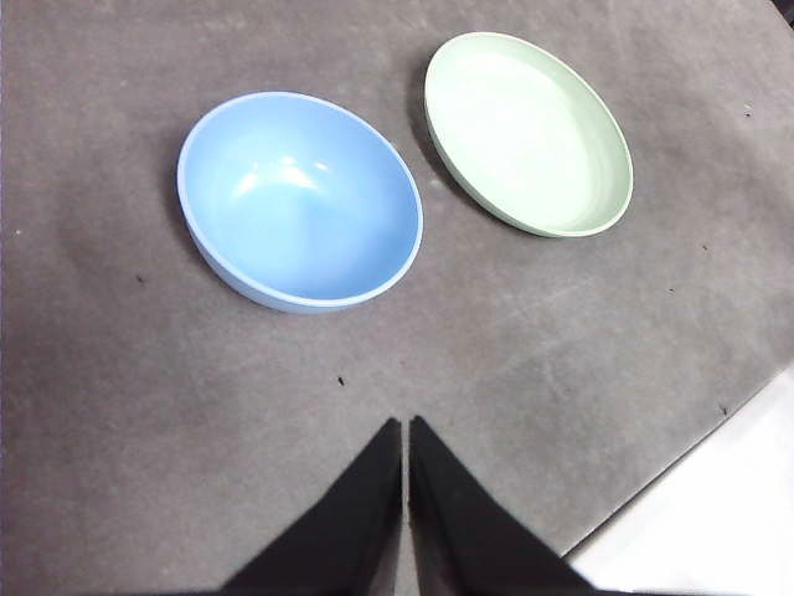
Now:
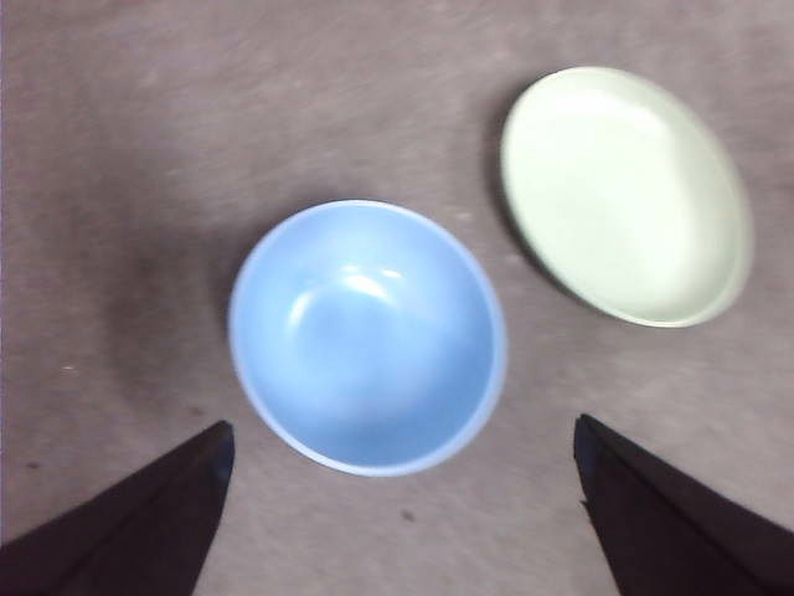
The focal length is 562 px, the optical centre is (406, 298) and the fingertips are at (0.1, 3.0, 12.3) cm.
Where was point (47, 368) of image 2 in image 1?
[0, 231]
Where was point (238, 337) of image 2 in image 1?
[183, 186]
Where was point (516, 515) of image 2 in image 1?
[440, 387]
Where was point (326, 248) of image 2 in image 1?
[263, 134]
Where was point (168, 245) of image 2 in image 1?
[118, 141]
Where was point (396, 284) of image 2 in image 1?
[325, 178]
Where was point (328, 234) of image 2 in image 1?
[263, 119]
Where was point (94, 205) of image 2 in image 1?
[49, 103]
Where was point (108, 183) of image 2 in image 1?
[63, 86]
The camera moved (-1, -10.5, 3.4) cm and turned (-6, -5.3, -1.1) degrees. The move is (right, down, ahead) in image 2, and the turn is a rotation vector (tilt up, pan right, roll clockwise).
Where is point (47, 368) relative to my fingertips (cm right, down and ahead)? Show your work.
Match in image 1: (0, 231)
Lens distortion: small
With the camera's turn undone = (0, 231) rotated by (6, 5.3, 1.1) degrees = (70, 169)
Parallax in y = 169 - 368 = -199 px
Pixels from centre = 169 - 298 = -129 px
Depth = (focal length * move down - pixels from centre * move ahead) / parallax = (562 * (-10.5) - (-129) * 3.4) / (-199) = (-5901 - (-438.6)) / (-199) = -5462.4 / (-199) = 27.4 cm
Right of the camera: about -17.3 cm
Down from the camera: about 3.4 cm
From the fingertips = (right, down, depth) - fingertips = (-17.3, 3.4, 27.4) - (0.1, 3.0, 12.3) = (-17.4, 0.4, 15.1) cm
Between the fingers? no
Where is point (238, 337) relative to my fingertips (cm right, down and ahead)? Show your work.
Match in image 1: (183, 186)
Lens distortion: small
With the camera's turn undone = (183, 186) rotated by (6, 5.3, 1.1) degrees = (239, 124)
Parallax in y = 124 - 337 = -213 px
Pixels from centre = 124 - 298 = -174 px
Depth = (focal length * move down - pixels from centre * move ahead) / parallax = (562 * (-10.5) - (-174) * 3.4) / (-213) = (-5901 - (-591.6)) / (-213) = -5309.4 / (-213) = 24.9 cm
Right of the camera = (x - centre x) * depth / focal length = (238 - 406) * 24.9 / 562 = -7.4 cm
Down from the camera = (y - centre y) * depth / focal length = (337 - 298) * 24.9 / 562 = 1.7 cm
From the fingertips = (right, down, depth) - fingertips = (-7.4, 1.7, 24.9) - (0.1, 3.0, 12.3) = (-7.5, -1.3, 12.6) cm
Between the fingers? no
